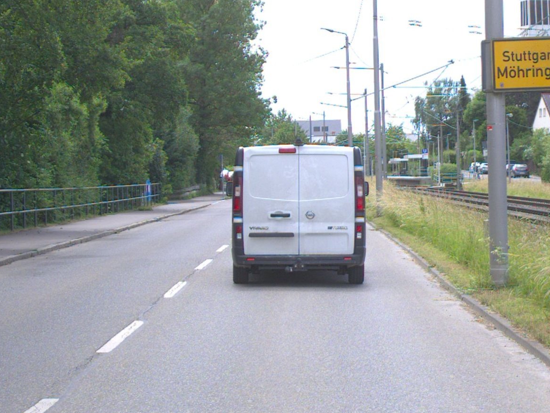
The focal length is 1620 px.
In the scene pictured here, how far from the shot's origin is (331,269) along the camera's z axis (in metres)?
21.3

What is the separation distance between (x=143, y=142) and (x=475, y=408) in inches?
2627

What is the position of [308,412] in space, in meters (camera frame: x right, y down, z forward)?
(0.22, 1.33, 10.57)

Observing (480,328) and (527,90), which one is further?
(527,90)

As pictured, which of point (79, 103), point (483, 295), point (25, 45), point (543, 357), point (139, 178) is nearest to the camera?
point (543, 357)

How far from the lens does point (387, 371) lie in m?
12.8

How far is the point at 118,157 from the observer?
73173 millimetres

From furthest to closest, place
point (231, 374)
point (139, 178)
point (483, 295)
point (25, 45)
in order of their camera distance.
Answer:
point (139, 178), point (25, 45), point (483, 295), point (231, 374)

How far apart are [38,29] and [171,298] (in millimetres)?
17162

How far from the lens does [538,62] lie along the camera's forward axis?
64.7 feet

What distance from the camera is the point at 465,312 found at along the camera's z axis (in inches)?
716

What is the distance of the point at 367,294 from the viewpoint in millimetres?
20906

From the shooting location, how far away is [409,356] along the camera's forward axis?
45.0ft

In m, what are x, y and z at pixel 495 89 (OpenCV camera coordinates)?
(2.72, -1.43, 19.93)

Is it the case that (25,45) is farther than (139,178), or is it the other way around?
(139,178)

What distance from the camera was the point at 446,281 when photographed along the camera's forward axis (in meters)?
23.8

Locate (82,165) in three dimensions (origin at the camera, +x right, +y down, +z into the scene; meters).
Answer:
(-6.57, -1.39, 55.59)

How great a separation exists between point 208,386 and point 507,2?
30.7ft

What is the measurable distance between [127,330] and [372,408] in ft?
19.4

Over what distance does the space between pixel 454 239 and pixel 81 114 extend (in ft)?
81.5

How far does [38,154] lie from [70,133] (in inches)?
226

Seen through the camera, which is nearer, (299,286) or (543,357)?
(543,357)

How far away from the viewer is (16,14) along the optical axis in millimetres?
38251
